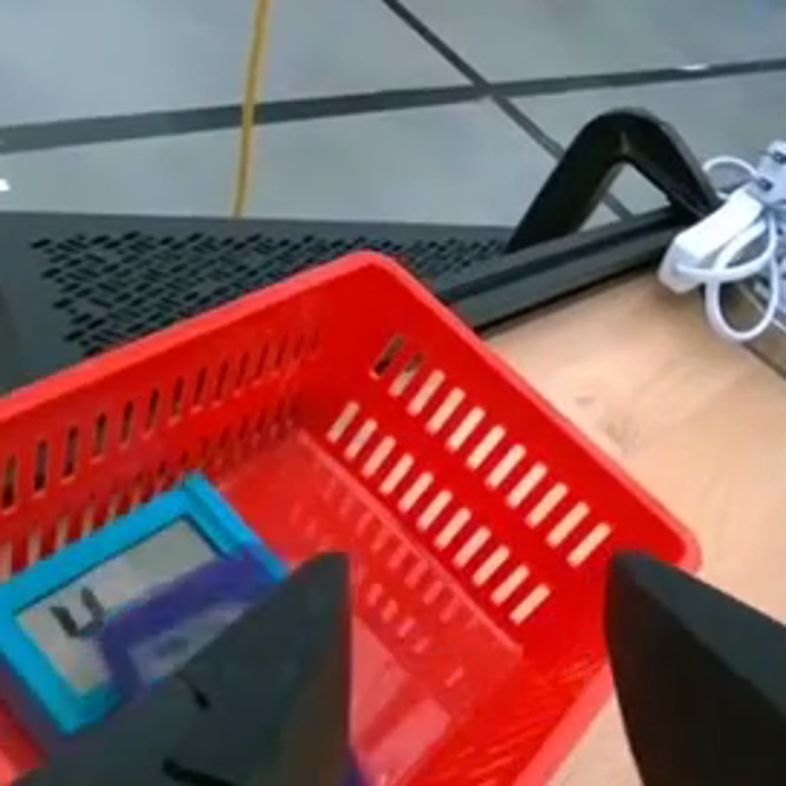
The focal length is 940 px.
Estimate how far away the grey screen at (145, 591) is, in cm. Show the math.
True span ≈ 4.2 cm
Endpoints: (48, 657), (211, 548)
Apparent span = √((211 − 48)² + (657 − 548)²) = 196 px
Depth = focal length × true span ÷ apparent span = 940 × 4.2 ÷ 196 = 20.1 cm
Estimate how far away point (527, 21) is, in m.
2.982
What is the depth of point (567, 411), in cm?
33.2
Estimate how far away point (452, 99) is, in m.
2.389
